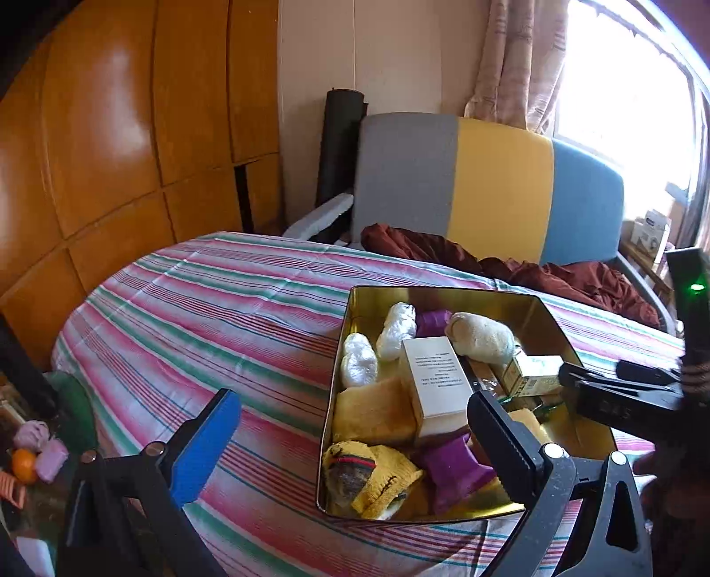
<question>How far is the spot at (432, 344) located from the spot at (286, 502)?
A. 8.0 in
B. 5.6 in
C. 11.3 in</question>
<answer>A</answer>
<question>depth of the spot at (170, 128)
A. 57.5 in
B. 23.2 in
C. 36.5 in
D. 90.5 in</question>
<answer>B</answer>
<question>Which of these two is further from the camera: the spot at (286, 502), the spot at (201, 163)?
A. the spot at (201, 163)
B. the spot at (286, 502)</question>
<answer>A</answer>
